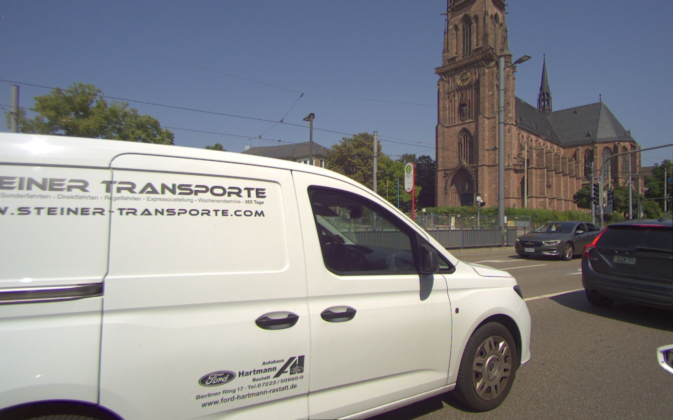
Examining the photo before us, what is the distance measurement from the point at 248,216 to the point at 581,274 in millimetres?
5864

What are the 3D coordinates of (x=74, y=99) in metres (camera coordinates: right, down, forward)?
(-1.16, -0.48, 1.51)

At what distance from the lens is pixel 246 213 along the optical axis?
5.85 ft

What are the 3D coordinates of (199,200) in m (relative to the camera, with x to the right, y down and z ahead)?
(-0.71, -0.06, 1.76)

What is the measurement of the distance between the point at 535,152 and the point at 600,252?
247 feet

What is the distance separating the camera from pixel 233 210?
1.75 m

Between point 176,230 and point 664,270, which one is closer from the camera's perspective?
point 176,230

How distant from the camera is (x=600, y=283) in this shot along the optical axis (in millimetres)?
5161

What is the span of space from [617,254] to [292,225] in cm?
555

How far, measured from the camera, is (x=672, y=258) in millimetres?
4546

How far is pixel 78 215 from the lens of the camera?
147 centimetres

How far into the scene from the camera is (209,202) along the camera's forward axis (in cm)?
170

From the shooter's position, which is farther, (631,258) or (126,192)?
(631,258)

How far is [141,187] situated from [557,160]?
90.4 metres

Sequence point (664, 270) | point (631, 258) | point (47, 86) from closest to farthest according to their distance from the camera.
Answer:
point (47, 86), point (664, 270), point (631, 258)

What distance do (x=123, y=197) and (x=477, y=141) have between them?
72041 millimetres

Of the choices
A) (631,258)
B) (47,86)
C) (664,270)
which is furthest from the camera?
(631,258)

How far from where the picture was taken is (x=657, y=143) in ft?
62.4

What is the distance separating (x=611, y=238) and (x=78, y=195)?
643 cm

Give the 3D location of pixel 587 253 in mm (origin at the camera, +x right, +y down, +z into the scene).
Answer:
(3977, 624, 5519)

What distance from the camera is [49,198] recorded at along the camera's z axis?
1.44 metres

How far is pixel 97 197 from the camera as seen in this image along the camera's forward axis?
1511mm

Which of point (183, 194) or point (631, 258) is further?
point (631, 258)
